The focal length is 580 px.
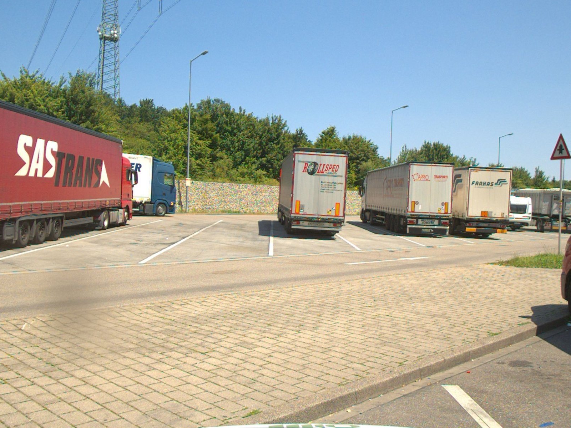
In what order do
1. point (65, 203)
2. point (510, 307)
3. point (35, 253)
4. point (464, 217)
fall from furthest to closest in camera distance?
point (464, 217), point (65, 203), point (35, 253), point (510, 307)

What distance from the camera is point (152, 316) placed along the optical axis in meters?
7.28

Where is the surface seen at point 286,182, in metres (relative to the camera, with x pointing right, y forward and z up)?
(0.02, 32.42, 1.69)

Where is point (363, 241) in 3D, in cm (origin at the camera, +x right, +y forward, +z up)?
(364, 2680, -121)

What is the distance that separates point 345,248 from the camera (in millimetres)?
22894

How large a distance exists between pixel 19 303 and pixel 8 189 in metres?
8.91

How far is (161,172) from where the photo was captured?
41.0 m

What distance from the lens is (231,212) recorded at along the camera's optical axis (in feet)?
166

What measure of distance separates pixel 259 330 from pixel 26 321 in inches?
105

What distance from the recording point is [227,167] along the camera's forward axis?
55312 mm

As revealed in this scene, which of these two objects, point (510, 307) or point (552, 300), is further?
point (552, 300)

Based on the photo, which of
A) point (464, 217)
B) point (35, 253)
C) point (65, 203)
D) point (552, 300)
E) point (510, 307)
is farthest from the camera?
point (464, 217)

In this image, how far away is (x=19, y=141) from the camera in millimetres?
16880

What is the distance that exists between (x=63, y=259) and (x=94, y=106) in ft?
106

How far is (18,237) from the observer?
17.0 m

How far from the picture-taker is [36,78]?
147 feet

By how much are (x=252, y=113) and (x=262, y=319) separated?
175 ft

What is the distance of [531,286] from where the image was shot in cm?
1108

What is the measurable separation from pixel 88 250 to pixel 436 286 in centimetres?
1129

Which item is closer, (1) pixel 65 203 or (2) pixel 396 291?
(2) pixel 396 291

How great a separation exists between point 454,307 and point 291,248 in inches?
533

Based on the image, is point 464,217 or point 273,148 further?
point 273,148

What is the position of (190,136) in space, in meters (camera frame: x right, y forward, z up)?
(-8.62, 52.30, 6.76)
